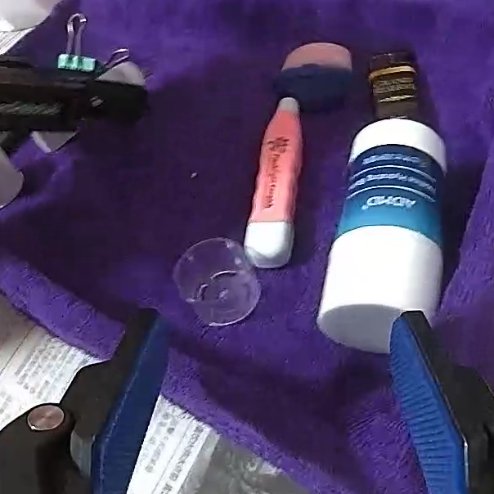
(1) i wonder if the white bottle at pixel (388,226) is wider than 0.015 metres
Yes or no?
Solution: Yes
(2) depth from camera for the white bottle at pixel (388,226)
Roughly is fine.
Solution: 6 inches
